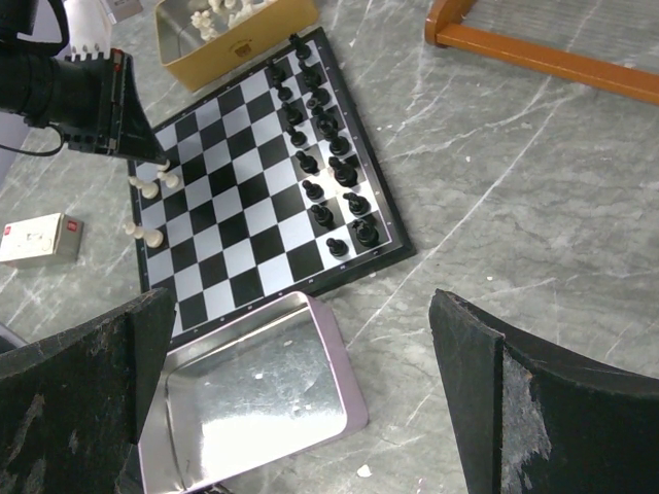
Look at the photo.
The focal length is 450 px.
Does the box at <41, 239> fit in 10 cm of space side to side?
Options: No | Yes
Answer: Yes
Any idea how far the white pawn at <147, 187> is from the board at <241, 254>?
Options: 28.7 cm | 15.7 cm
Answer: 15.7 cm
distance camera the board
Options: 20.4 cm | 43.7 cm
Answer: 43.7 cm
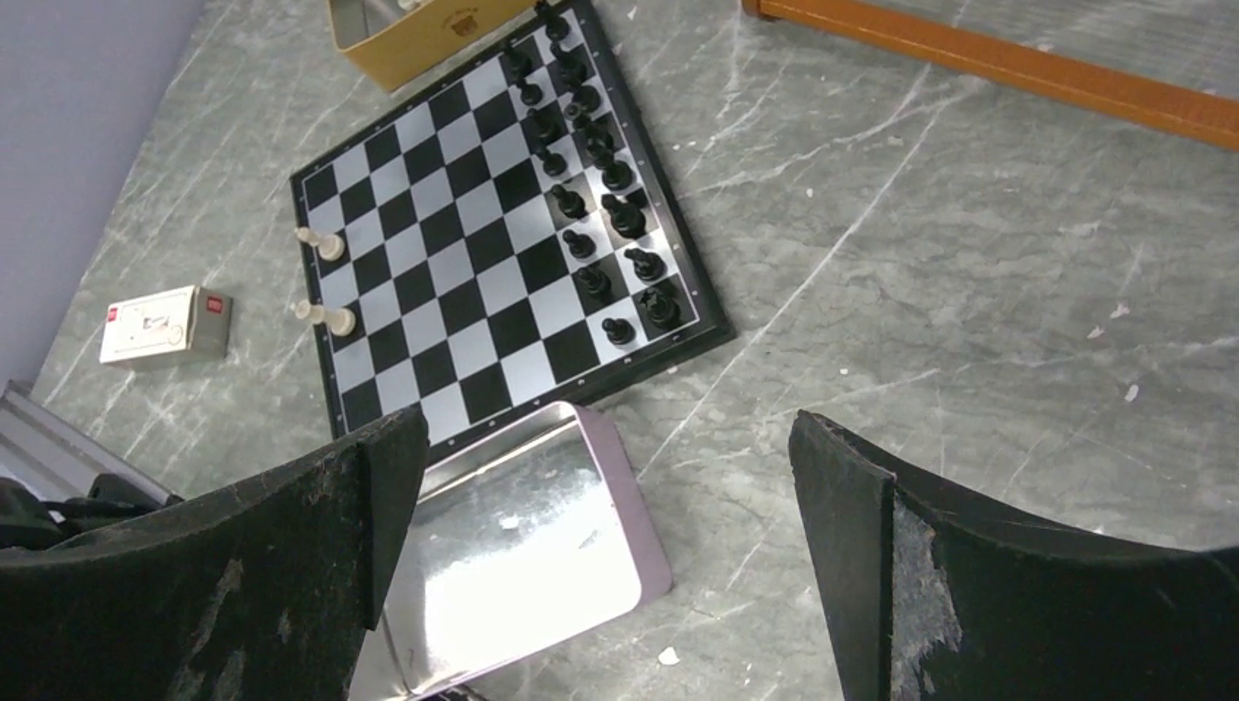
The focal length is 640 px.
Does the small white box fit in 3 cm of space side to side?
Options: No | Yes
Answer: No
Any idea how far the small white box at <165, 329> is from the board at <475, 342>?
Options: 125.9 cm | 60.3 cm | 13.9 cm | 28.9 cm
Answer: 28.9 cm
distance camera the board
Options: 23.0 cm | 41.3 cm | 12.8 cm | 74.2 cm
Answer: 41.3 cm
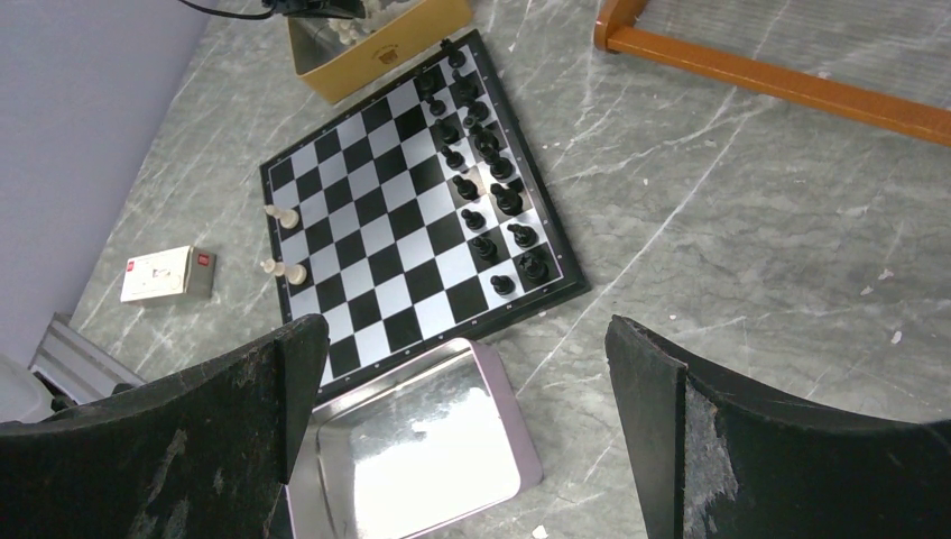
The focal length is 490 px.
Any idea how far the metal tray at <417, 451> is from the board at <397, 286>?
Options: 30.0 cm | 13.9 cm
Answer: 13.9 cm
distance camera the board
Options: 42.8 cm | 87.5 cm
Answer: 42.8 cm
